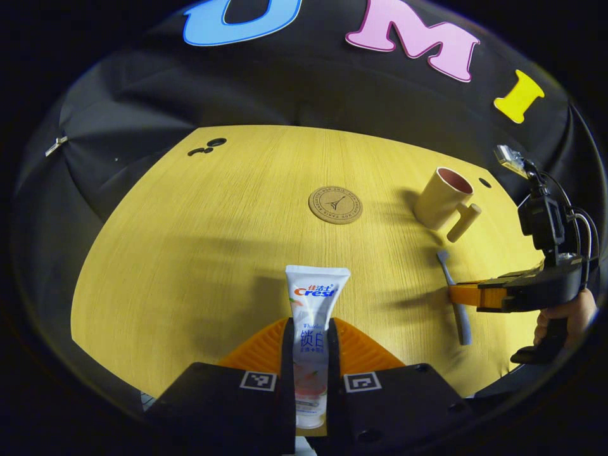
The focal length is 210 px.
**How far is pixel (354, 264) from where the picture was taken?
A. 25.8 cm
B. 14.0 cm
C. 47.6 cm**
A. 25.8 cm

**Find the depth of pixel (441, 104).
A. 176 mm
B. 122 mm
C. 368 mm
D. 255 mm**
C. 368 mm

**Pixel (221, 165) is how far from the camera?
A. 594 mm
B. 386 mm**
B. 386 mm

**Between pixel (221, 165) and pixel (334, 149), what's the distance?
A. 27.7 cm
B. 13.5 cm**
A. 27.7 cm

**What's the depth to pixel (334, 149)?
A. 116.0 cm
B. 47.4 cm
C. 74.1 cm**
B. 47.4 cm

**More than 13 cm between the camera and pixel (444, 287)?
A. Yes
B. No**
A. Yes

